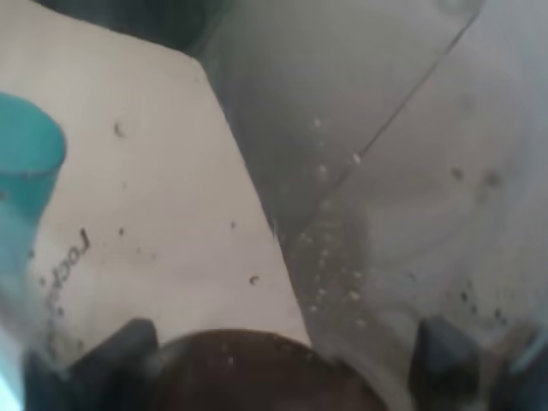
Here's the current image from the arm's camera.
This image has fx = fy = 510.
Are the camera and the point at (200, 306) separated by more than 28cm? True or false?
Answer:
True
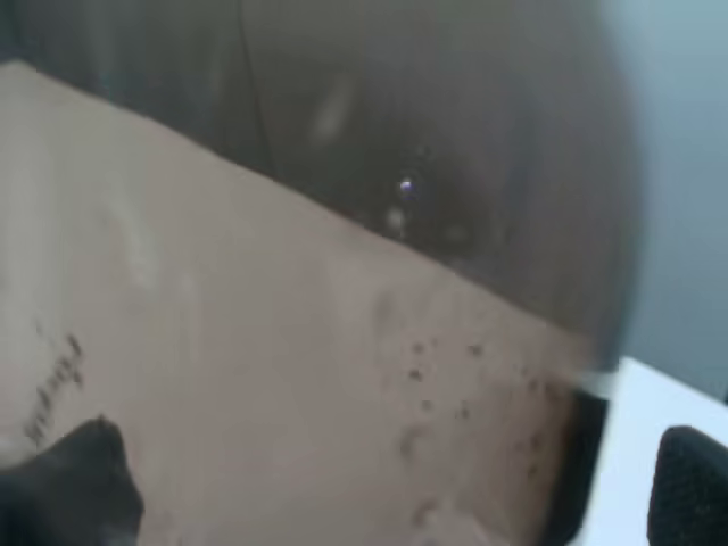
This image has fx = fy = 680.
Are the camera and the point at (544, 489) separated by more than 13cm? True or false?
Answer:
True
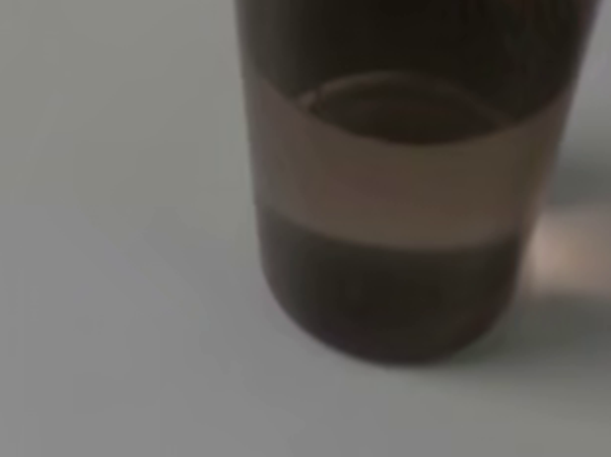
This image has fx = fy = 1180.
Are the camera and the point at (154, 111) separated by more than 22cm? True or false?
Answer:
True
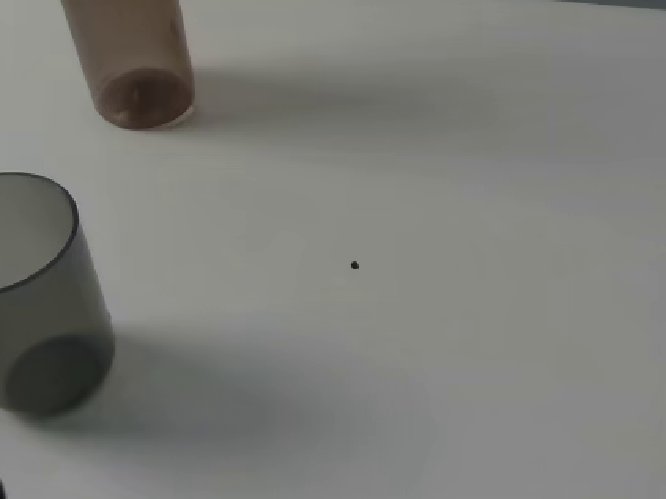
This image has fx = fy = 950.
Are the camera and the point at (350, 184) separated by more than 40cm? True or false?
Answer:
True
